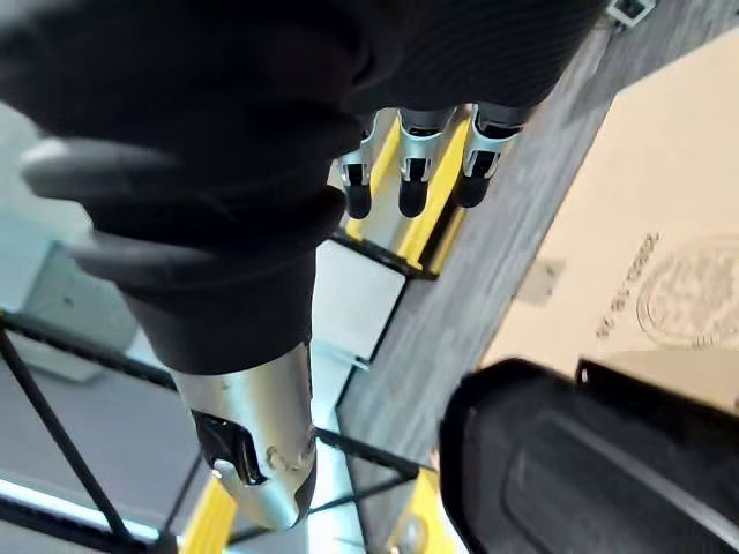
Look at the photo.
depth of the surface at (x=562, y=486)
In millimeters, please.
around 172mm
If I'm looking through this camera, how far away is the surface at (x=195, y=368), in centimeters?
around 7cm
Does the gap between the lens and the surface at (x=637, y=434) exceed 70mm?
yep
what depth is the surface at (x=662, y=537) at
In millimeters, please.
around 128mm
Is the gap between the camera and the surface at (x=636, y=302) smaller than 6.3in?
nope
